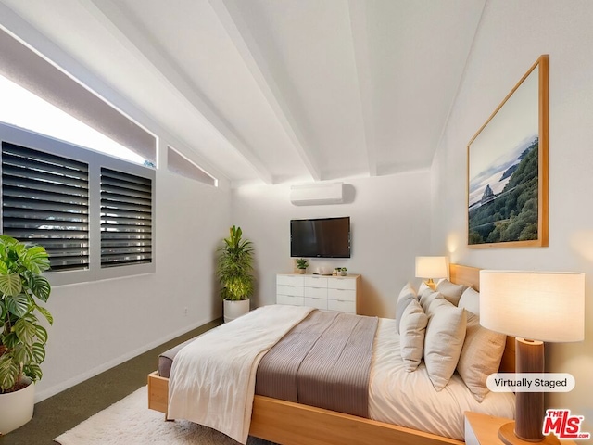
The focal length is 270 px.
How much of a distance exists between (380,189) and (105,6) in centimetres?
393

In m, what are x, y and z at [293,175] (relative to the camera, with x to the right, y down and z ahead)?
(-0.06, -0.87, 5.00)

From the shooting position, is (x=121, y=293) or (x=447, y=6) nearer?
(x=447, y=6)

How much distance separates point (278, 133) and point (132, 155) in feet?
6.22

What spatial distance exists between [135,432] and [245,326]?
103 centimetres

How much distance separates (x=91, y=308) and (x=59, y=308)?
0.30 m

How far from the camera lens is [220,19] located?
6.56 feet

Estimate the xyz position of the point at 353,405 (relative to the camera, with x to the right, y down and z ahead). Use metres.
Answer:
(0.32, 1.04, 1.53)

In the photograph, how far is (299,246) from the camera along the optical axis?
4.85 metres

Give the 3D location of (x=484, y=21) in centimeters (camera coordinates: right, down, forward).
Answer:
(131, -140, 187)

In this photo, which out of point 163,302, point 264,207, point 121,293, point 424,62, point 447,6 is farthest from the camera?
point 264,207

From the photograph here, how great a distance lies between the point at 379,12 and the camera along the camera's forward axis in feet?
6.55

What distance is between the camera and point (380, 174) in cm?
452

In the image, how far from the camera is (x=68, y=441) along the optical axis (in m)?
1.84

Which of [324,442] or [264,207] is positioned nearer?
[324,442]

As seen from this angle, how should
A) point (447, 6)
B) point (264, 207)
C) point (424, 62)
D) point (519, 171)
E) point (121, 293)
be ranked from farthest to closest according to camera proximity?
point (264, 207)
point (121, 293)
point (424, 62)
point (447, 6)
point (519, 171)

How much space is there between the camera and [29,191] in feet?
7.65

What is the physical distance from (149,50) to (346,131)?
2.34m

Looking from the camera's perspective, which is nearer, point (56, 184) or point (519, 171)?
point (519, 171)

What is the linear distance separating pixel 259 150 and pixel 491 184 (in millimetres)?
3275

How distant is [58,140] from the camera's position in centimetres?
251

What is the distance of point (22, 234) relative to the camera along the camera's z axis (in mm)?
2277

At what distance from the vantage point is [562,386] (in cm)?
111
